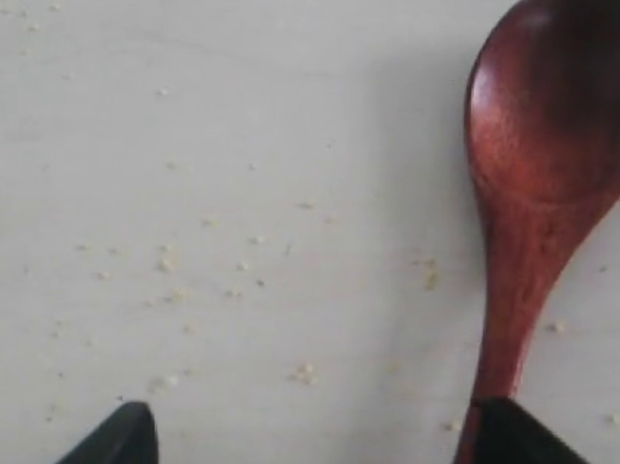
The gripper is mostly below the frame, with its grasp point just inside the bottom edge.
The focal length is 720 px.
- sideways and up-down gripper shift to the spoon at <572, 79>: Right by 6cm, up by 5cm.
